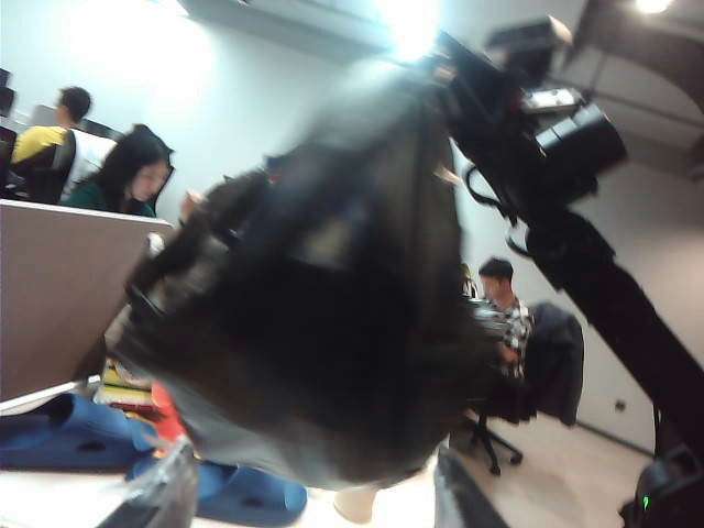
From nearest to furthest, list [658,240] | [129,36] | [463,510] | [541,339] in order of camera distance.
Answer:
[463,510] < [541,339] < [658,240] < [129,36]

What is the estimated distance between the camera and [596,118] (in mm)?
438

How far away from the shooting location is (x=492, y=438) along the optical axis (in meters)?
3.451

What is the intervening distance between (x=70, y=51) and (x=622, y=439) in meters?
6.044

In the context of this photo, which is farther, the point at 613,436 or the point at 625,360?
the point at 613,436

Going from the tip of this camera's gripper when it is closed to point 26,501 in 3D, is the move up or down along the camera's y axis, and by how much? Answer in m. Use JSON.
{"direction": "down", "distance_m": 0.266}

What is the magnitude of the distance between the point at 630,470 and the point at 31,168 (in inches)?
191.58

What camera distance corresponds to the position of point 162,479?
8.4 centimetres

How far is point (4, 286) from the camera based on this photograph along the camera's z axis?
692 mm

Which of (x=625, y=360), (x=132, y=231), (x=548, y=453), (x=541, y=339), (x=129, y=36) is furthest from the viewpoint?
(x=129, y=36)

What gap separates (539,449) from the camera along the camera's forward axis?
3.822 meters

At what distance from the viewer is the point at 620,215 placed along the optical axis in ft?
14.400

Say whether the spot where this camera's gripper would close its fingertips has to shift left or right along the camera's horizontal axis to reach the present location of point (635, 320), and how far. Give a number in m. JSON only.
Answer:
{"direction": "right", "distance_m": 0.242}

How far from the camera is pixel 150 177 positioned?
1892 millimetres

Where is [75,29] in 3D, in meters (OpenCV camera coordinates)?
(-2.636, -2.178, 4.612)

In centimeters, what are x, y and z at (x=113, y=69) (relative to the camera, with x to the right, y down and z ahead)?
(-240.5, -190.0, 487.9)

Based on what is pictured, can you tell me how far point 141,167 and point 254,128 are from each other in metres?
3.341

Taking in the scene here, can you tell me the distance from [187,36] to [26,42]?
145.7 centimetres

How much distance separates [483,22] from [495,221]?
6.167ft

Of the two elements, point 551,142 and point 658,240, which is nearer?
point 551,142

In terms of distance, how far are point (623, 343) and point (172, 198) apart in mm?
5010

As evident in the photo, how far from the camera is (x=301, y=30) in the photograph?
197.88 inches

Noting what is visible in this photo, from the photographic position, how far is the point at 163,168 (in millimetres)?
1916

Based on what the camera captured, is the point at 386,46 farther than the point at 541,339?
Yes

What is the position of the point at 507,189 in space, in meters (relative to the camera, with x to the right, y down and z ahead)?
(0.136, -0.070, 0.465)

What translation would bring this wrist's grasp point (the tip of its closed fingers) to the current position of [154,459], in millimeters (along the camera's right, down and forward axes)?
(-309, 261, 679)

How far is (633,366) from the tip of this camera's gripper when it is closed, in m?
0.415
